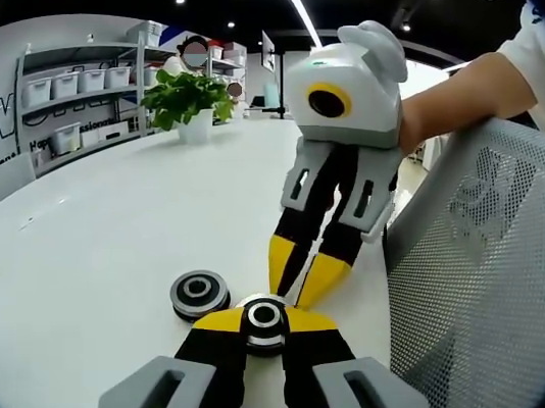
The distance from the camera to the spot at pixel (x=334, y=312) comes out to 140 mm.
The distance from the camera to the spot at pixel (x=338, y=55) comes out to 95 mm.
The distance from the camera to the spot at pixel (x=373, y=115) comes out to 106 mm.
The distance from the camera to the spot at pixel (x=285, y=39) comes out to 4474 mm.
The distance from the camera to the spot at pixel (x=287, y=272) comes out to 144 mm.
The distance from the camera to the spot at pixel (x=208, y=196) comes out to 317 mm.
